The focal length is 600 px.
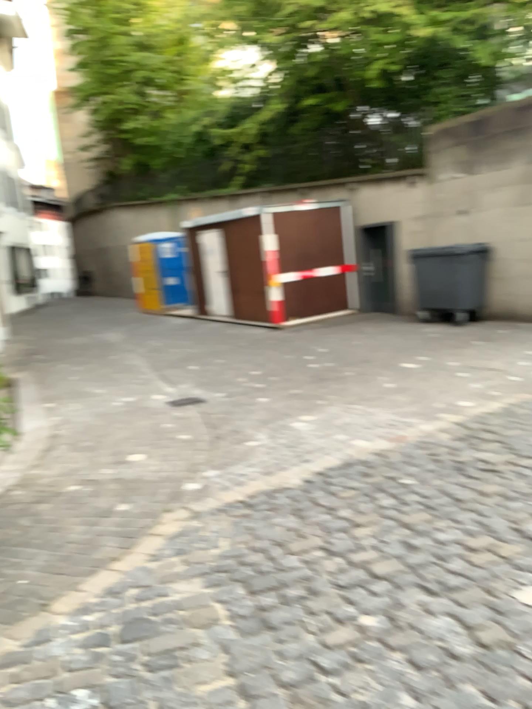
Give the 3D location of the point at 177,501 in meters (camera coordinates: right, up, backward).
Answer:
(-0.59, -0.98, -3.94)

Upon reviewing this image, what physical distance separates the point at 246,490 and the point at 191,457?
870mm

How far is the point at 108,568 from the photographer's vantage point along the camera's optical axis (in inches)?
123

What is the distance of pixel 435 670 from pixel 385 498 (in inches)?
61.9

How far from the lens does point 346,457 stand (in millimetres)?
4543

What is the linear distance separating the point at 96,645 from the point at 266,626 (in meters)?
0.70

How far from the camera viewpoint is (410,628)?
2391 mm

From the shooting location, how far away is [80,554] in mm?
3287

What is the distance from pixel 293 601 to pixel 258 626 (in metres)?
0.23

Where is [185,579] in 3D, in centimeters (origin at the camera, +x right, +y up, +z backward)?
(-40, -112, -295)

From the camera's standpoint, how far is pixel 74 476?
4.50 meters

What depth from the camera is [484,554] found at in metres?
2.90

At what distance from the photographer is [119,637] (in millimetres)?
2508

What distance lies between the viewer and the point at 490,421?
4973 mm

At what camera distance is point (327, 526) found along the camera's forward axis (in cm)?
341

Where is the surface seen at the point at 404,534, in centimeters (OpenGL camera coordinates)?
(73, -97, -319)
